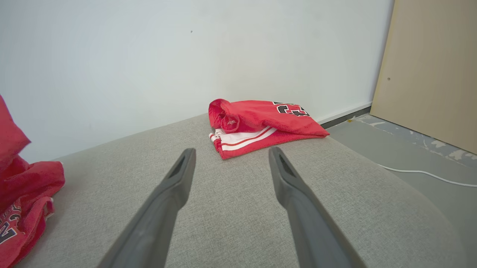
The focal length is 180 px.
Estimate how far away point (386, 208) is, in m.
0.202
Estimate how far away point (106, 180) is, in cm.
28.6
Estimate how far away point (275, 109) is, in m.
0.390
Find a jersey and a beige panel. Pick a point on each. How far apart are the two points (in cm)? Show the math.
Jersey: pixel (261, 124), depth: about 31.2 cm
Beige panel: pixel (432, 70), depth: about 74.6 cm
Offset across the image: about 83.9 cm
Depth offset = 74.6 - 31.2 = 43.4 cm
Distance = sqrt(offset across the image^2 + depth offset^2) = sqrt(83.9^2 + 43.4^2) = 94.5 cm
